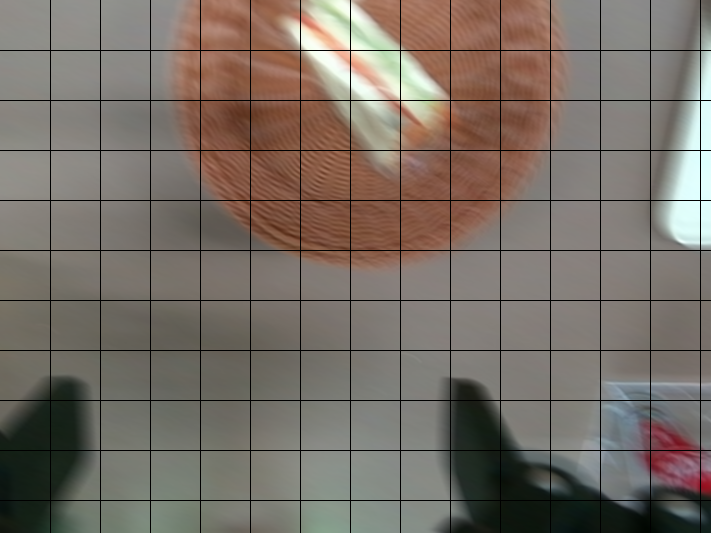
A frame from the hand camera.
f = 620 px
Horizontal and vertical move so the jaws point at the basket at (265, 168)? 2.9 cm to the left and 1.1 cm up, roughly.
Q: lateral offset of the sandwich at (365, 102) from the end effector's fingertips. My estimate is 4.6 cm to the right.
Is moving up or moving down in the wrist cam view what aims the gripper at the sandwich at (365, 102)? Go up.
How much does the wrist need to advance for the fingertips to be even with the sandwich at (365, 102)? 26.2 cm along the approach axis.
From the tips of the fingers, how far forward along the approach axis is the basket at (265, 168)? 37.0 cm ahead.
